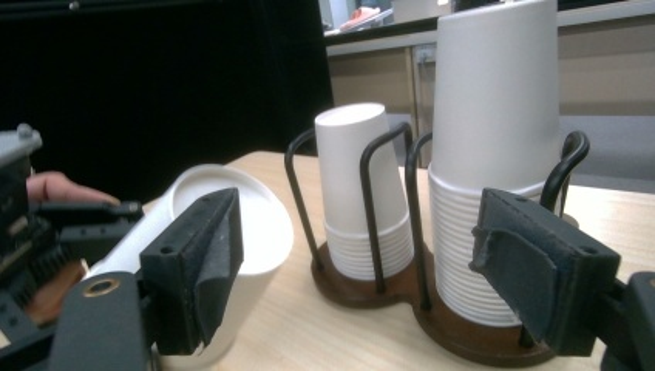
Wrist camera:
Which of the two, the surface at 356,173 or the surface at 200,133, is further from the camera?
The surface at 200,133.

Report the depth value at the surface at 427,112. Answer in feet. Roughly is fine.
Roughly 6 ft.

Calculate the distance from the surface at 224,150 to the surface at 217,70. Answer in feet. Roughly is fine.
Roughly 1 ft.

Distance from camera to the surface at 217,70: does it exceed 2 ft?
Yes.

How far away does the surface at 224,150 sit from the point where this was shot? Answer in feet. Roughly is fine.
Roughly 4 ft.

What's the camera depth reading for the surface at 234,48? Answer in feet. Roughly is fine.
Roughly 4 ft.

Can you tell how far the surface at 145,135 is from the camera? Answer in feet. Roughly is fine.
Roughly 4 ft.

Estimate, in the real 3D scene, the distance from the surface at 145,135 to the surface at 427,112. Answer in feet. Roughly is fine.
Roughly 4 ft.

